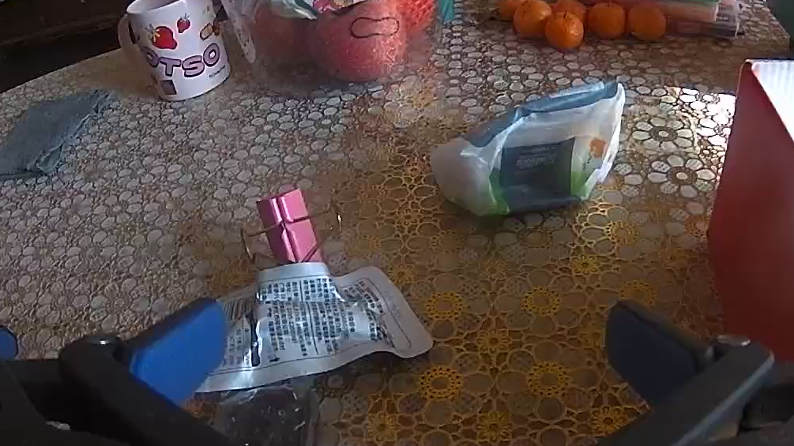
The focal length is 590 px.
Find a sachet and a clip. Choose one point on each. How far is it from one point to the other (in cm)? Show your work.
Sachet: at (313, 323), depth ≈ 26.4 cm
Clip: at (289, 224), depth ≈ 29.1 cm
Gap across the image ≈ 4.6 cm
Depth gap = 29.1 − 26.4 = 2.7 cm
Total distance = √(gap across the image² + depth gap²) = √(4.6² + 2.7²) = 5.3 cm
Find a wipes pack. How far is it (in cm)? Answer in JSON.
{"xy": [530, 154], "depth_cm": 30.7}
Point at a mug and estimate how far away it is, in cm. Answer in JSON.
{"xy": [182, 46], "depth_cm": 49.0}
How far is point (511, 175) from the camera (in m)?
0.309
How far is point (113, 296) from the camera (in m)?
0.321
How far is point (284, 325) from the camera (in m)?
0.260
